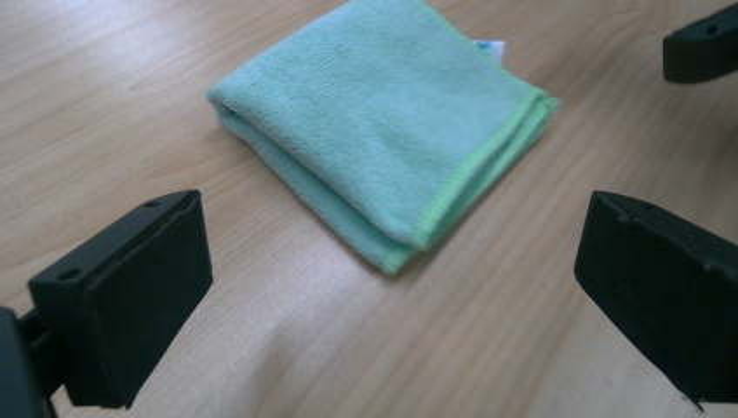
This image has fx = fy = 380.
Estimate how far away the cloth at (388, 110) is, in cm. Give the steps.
Actual span ~ 11.4 cm
Edge pixels: (304, 28), (479, 198)
Span in pixels = sqrt((479 - 304)**2 + (198 - 28)**2) = 244 px
Depth = focal length * actual span / span in pixels = 380 * 11.4 / 244 = 17.8 cm
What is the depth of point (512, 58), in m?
0.23
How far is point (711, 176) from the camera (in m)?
0.20
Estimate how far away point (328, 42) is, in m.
0.18
